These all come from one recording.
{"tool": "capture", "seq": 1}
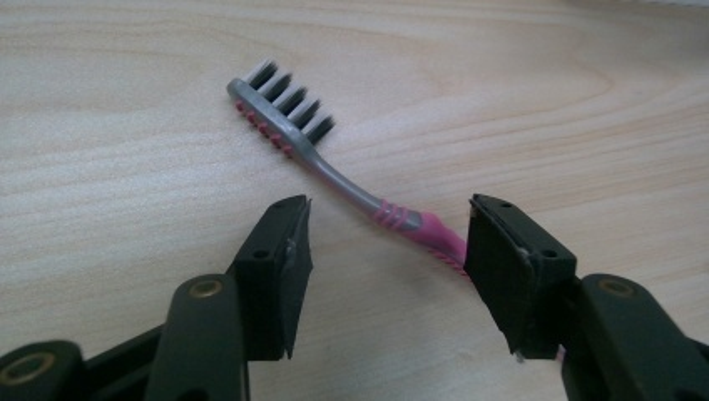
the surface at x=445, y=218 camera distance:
13 cm
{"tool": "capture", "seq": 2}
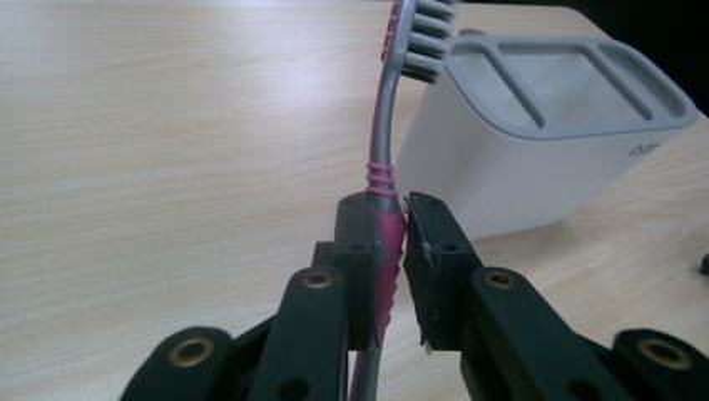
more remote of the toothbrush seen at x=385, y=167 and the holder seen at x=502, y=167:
the holder
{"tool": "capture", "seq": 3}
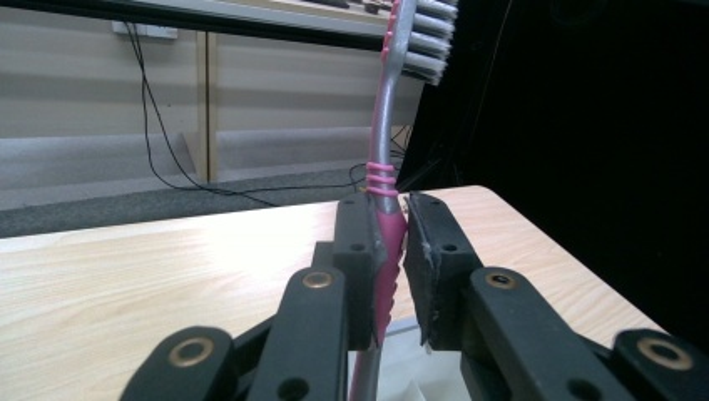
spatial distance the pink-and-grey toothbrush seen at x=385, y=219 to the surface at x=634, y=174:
116 cm
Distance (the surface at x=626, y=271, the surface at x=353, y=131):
125 cm
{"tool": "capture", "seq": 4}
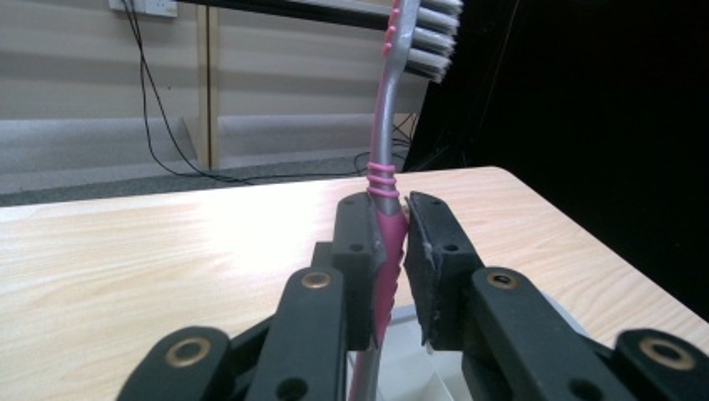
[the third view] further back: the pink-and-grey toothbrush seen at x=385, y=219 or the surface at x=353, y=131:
the surface at x=353, y=131
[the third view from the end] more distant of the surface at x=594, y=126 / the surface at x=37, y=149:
the surface at x=37, y=149
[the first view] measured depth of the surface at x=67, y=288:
10 cm
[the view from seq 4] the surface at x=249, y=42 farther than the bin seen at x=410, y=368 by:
107 cm
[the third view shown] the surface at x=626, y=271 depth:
103 cm
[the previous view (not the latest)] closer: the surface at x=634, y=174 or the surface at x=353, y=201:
the surface at x=353, y=201
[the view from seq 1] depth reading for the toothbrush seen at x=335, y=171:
12 cm
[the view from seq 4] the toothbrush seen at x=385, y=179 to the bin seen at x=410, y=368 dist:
14 cm
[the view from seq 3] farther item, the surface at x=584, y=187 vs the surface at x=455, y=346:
the surface at x=584, y=187
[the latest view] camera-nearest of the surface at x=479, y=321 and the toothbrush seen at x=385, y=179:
the surface at x=479, y=321
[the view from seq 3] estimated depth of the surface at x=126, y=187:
137 cm
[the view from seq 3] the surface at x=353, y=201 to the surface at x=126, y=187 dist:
154 cm
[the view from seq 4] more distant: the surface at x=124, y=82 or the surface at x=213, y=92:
the surface at x=213, y=92
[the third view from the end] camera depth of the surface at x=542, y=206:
24 cm
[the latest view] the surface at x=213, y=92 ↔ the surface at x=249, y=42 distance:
22 cm
